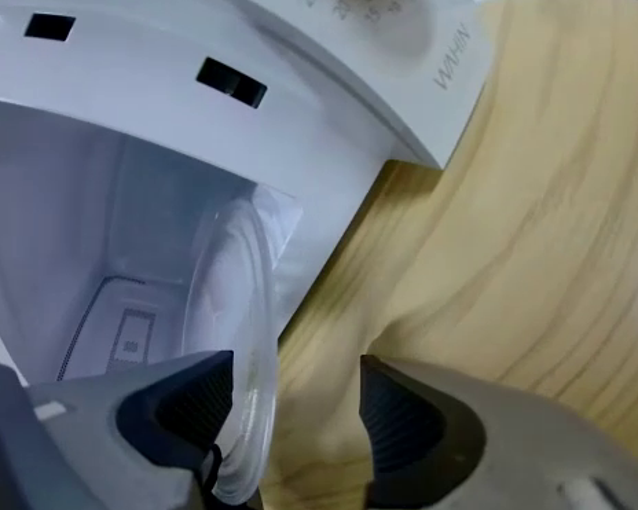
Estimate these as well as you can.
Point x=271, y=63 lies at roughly 6 cm from the camera.
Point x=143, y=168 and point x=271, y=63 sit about 30 cm from each other.
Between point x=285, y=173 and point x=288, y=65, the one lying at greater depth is point x=285, y=173.
